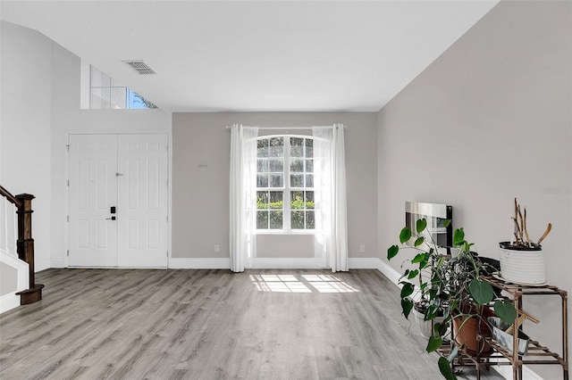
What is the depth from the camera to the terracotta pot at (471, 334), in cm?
203.1
